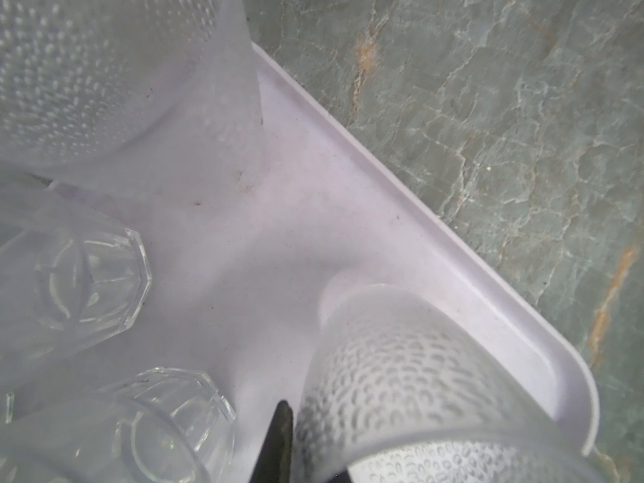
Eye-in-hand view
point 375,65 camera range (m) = 0.168
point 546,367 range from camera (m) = 0.151
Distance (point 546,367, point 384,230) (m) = 0.101
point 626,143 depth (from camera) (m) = 0.166
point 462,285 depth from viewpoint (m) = 0.154
